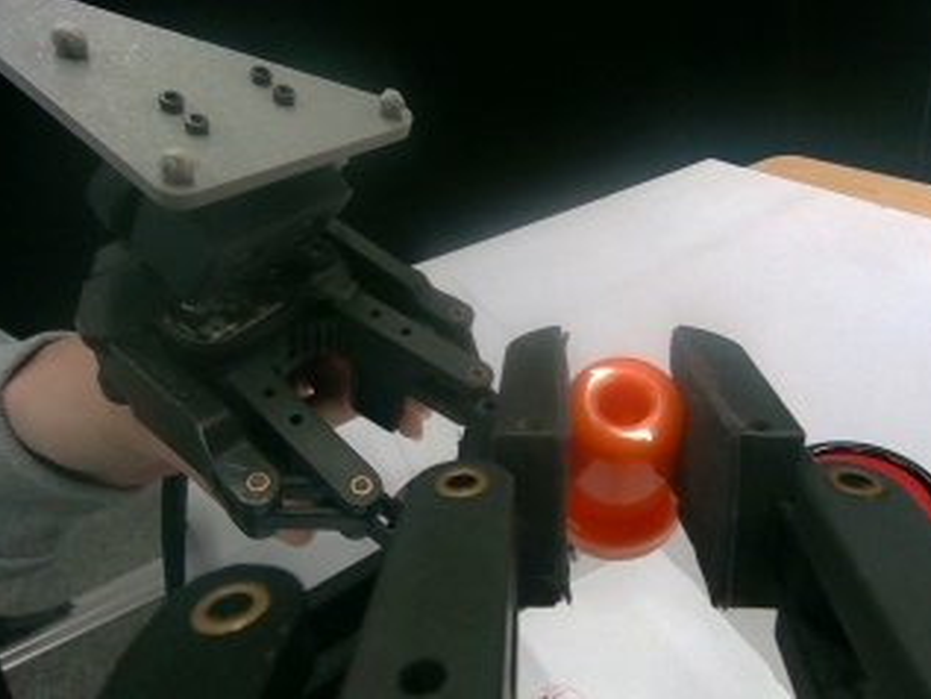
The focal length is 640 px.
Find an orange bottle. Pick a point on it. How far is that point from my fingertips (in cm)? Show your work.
Where the fingertips would meet: at (612, 395), depth ≈ 11.2 cm
Orange bottle: at (627, 403), depth ≈ 9.4 cm
Forward = object depth - fingertip depth = 9.4 - 11.2 = -1.8 cm
Right of the fingertips ≈ 0.1 cm
Down from the fingertips ≈ 0.0 cm
Straight-line distance = sqrt(forward^2 + right^2 + down^2) = sqrt((-1.8)^2 + 0.1^2 + 0.0^2) = 1.8 cm
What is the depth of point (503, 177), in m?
0.801
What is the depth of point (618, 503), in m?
0.093
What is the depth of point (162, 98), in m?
0.107
